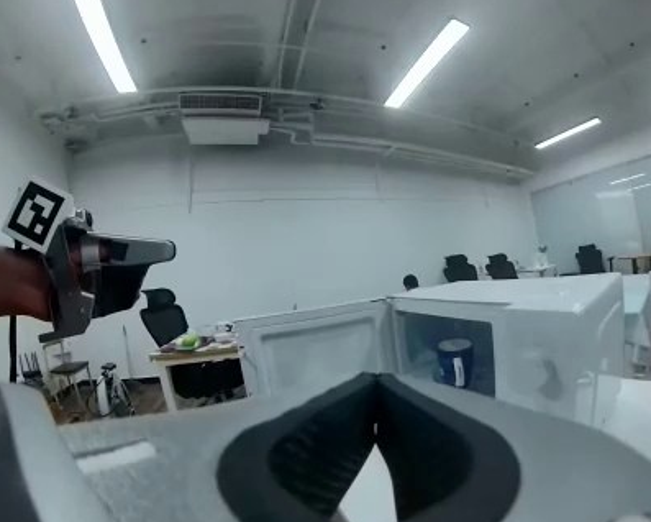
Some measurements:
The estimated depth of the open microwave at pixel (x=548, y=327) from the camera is 8 inches.
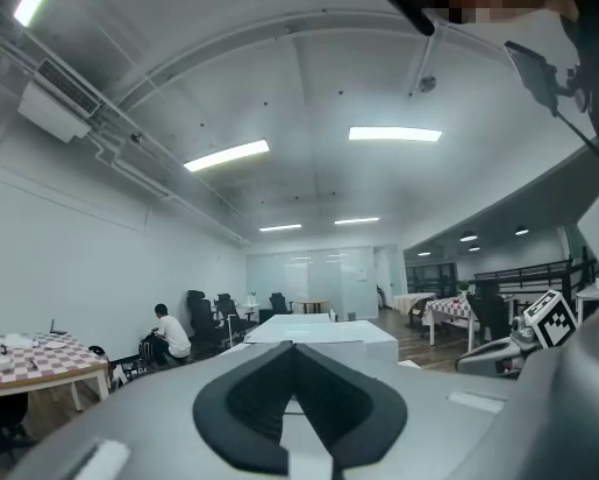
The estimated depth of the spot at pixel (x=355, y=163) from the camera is 153 inches.
